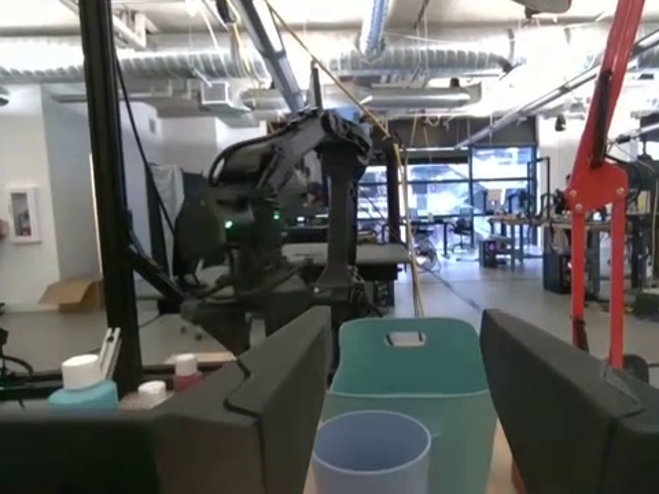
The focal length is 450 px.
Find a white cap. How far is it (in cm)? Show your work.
Position in the image: (81, 369)
Opposite edges: (77, 356), (85, 388)
Size in pixels = sqrt((85 - 77)^2 + (388 - 356)^2) = 33 px
Actual size: about 2.9 cm
Distance from the camera = focal length * actual size / size in pixels = 450 * 2.9 / 33 = 39.5 cm
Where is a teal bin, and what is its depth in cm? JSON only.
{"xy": [411, 372], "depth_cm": 63.4}
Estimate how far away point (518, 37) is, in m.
4.43
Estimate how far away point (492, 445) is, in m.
0.41
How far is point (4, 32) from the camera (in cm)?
402.1
